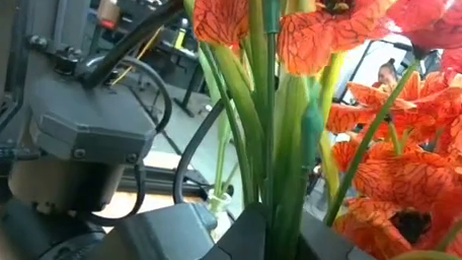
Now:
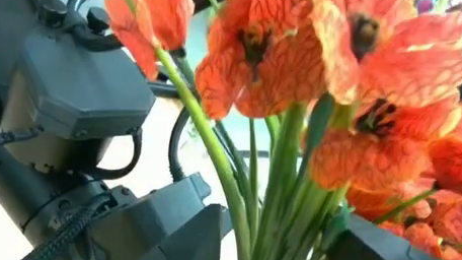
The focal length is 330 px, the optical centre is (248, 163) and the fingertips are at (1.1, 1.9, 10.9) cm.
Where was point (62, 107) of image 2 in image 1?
[61, 123]
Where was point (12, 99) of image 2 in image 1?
[20, 131]
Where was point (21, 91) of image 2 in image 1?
[28, 122]
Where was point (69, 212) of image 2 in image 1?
[67, 254]
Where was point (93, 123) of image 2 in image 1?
[91, 141]
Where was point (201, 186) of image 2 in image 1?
[204, 213]
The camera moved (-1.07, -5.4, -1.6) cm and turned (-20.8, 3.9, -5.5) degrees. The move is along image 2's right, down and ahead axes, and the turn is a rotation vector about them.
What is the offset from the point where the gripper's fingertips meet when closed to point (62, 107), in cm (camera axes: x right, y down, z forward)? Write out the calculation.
Same point in image 1: (61, 123)
Lens distortion: small
Corrected for the turn = (61, 123) rotated by (20.8, -3.9, 5.5) degrees = (13, -39)
Shift in y = -39 - 107 = -146 px
Pixels from centre = -39 - 163 = -202 px
Depth = (focal length * move down - pixels from centre * move ahead) / shift = (330 * (-5.4) - (-202) * (-1.6)) / (-146) = (-1782 - 323.2) / (-146) = -2105.2 / (-146) = 14.4 cm
Right of the camera = (x - centre x) * depth / focal length = (62 - 248) * 14.4 / 330 = -8.1 cm
Down from the camera = (y - centre y) * depth / focal length = (107 - 163) * 14.4 / 330 = -2.4 cm
Offset = (right, down, depth) - fingertips = (-8.1, -2.4, 14.4) - (1.1, 1.9, 10.9) = (-9.2, -4.3, 3.5) cm
Would the fingertips close on that exact spot? no
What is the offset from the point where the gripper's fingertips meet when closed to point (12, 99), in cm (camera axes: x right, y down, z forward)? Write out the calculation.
Same point in image 1: (20, 131)
Lens distortion: small
Corrected for the turn = (20, 131) rotated by (20.8, -3.9, 5.5) degrees = (-37, -35)
Shift in y = -35 - 99 = -134 px
Pixels from centre = -35 - 163 = -198 px
Depth = (focal length * move down - pixels from centre * move ahead) / shift = (330 * (-5.4) - (-198) * (-1.6)) / (-134) = (-1782 - 316.8) / (-134) = -2098.8 / (-134) = 15.7 cm
Right of the camera: about -11.4 cm
Down from the camera: about -3.1 cm
Offset = (right, down, depth) - fingertips = (-11.4, -3.1, 15.7) - (1.1, 1.9, 10.9) = (-12.5, -5.0, 4.8) cm
Would the fingertips close on that exact spot? no
